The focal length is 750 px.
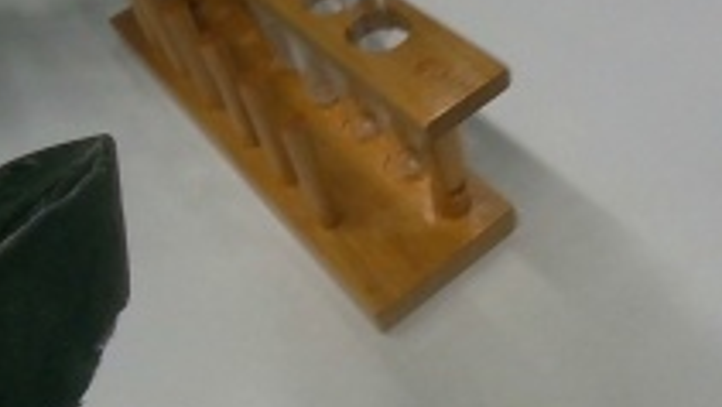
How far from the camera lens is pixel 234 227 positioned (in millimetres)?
316

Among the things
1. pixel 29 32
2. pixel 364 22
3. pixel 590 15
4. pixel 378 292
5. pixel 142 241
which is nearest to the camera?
pixel 364 22

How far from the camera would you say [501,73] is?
225 millimetres

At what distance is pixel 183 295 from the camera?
0.984 feet

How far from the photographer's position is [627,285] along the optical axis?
0.880 ft

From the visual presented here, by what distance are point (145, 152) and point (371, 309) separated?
149 mm

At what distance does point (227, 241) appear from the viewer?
0.313 meters

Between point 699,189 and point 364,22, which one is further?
point 699,189

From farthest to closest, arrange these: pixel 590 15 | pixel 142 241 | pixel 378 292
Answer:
pixel 590 15
pixel 142 241
pixel 378 292

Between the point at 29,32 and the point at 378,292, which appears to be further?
the point at 29,32

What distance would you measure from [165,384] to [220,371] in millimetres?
20

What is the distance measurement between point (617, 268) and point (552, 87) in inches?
3.92

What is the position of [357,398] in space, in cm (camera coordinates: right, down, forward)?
(0.0, 6.5, 26.1)

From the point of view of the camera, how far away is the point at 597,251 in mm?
279

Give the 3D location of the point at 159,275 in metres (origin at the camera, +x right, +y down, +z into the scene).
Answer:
(-0.080, 0.028, 0.308)

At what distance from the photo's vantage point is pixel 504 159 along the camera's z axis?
31.3cm

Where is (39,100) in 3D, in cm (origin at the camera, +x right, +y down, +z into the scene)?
(-16.5, -5.4, 39.0)

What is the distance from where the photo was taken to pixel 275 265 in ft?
0.988

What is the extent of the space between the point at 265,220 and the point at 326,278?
0.042 meters

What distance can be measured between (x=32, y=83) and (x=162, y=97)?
0.079 m

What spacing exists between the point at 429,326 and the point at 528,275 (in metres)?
0.042

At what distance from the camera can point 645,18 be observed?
0.352m

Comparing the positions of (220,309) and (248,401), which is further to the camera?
(220,309)
